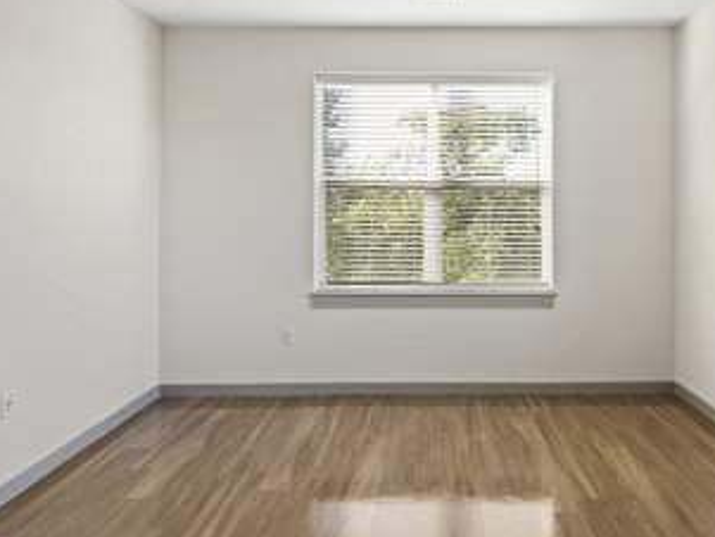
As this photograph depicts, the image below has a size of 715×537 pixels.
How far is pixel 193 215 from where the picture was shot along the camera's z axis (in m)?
5.15

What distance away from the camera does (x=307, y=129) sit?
16.5 feet

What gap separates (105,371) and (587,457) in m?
2.83

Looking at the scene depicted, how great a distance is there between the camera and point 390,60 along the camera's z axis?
4915 mm

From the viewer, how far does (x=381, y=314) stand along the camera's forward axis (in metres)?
5.07

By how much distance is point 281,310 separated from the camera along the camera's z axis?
5.14m

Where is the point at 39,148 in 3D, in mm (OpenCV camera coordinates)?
(-1553, -605, 3661)

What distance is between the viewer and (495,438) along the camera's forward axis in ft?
13.4

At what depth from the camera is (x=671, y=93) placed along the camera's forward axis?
4.76m

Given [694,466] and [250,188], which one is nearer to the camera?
[694,466]

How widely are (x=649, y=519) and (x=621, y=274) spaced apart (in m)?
2.27

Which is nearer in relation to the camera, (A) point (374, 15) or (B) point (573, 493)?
(B) point (573, 493)

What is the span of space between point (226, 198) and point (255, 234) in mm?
323

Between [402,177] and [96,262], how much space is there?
2.05m

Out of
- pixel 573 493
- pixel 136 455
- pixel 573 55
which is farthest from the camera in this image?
pixel 573 55

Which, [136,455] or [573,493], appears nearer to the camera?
[573,493]

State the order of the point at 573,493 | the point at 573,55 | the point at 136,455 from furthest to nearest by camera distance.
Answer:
the point at 573,55
the point at 136,455
the point at 573,493

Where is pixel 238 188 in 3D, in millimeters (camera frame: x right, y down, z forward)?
(-821, -576, 5103)

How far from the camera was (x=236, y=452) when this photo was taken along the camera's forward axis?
4.04 meters

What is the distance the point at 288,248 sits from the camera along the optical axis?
5090 millimetres

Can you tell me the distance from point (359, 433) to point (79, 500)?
4.95 feet

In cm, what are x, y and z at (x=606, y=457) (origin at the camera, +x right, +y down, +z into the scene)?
(133, 100, 371)

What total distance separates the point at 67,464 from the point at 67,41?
87.5 inches
